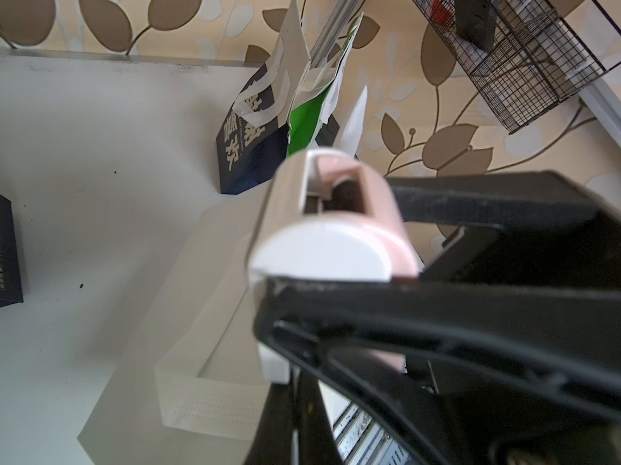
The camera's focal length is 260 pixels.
Which has the lower depth value, the pink stapler at (326, 241) or the surface at (577, 135)? Answer in JSON.
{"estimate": "pink stapler at (326, 241)"}
distance camera the surface at (96, 161)
I need it in centimetres. A rough figure will do. Answer in JSON.
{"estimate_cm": 37}
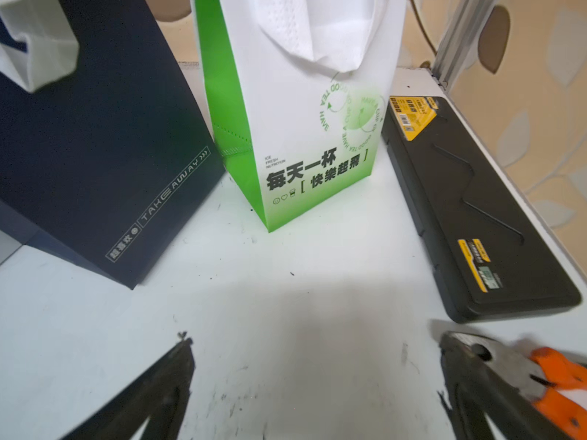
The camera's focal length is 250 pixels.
Which has the lower depth value, the white-and-green bag at (298, 133) or the surface at (511, 37)? Answer in JSON.
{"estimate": "white-and-green bag at (298, 133)"}
distance camera the table at (260, 304)
I need it in centimetres. A rough figure will do. Answer in JSON.
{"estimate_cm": 18}
